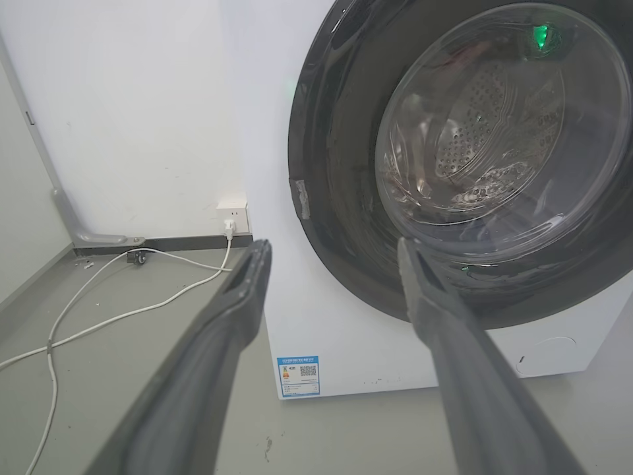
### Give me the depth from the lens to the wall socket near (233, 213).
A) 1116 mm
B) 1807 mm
A

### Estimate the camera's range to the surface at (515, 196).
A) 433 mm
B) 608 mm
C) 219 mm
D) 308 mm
A

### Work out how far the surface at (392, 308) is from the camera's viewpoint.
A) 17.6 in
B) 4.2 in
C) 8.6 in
A

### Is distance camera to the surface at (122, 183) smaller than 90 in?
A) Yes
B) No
A

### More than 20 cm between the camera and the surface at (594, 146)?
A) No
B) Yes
B

